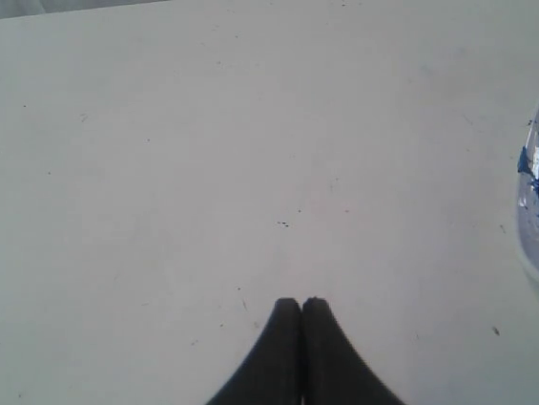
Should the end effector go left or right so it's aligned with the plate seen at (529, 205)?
right
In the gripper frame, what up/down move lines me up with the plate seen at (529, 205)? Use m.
0.033 m down
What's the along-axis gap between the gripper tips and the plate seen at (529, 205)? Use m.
0.184 m
